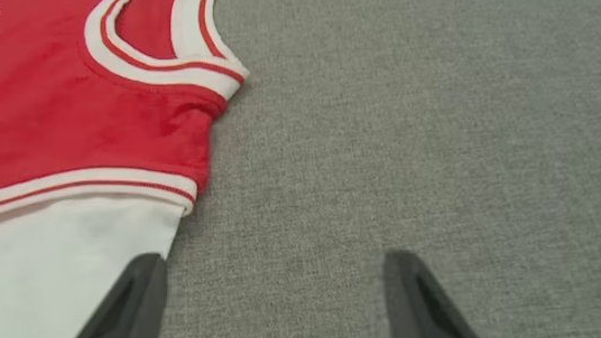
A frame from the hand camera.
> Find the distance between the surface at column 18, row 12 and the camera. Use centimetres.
Around 30.8cm.
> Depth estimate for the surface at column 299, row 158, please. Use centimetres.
Around 22.1cm.
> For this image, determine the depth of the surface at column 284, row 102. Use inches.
Around 9.6in.
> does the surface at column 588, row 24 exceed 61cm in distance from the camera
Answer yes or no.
No.
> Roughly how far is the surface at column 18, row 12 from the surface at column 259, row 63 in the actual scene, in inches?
Around 5.9in.
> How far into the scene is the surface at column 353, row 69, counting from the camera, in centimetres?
Around 26.1cm.
